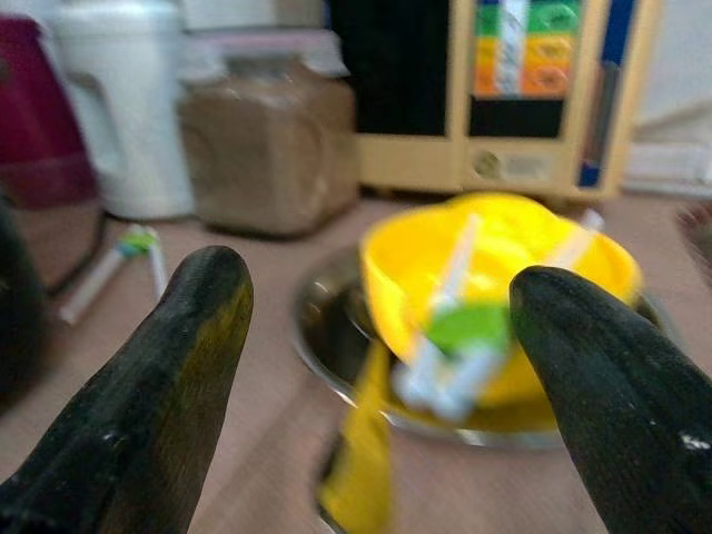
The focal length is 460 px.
Input: How far would I have to move to get from the spot at pixel column 526, row 174 to the spot at pixel column 447, row 180 in a straight line (inches)?
Output: That's roughly 2.5 inches.
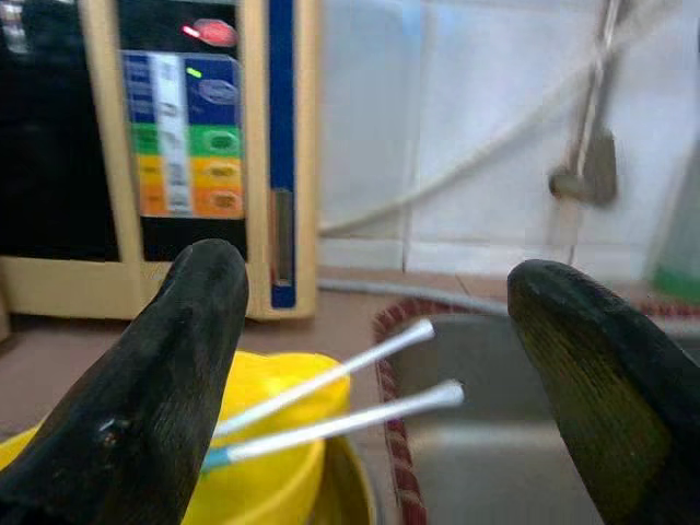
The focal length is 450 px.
Input: How far would I have to move to get from the spot at pixel column 258, row 149 to the spot at pixel column 636, row 107 in a straight line (inches)?
Output: That's roughly 15.3 inches.
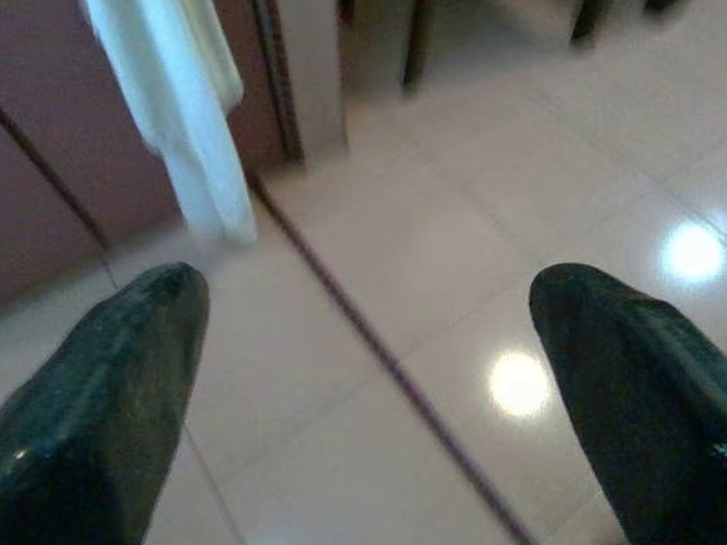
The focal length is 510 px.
Input: How far would I have to move to get from the spot at pixel column 85, row 207 to the spot at pixel column 345, row 192 in a straight line (inches)?
Output: That's roughly 16.9 inches.
